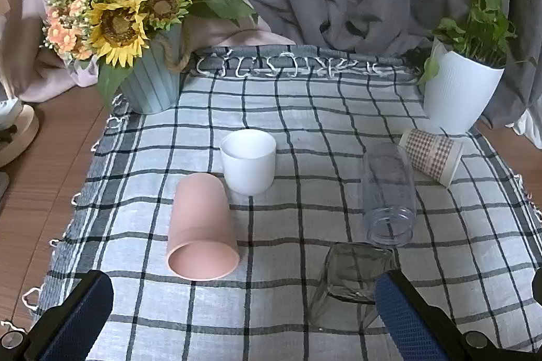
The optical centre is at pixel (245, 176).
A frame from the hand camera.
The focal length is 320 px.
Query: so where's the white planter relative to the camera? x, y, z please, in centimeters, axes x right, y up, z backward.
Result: (36.2, 15.7, -43.6)
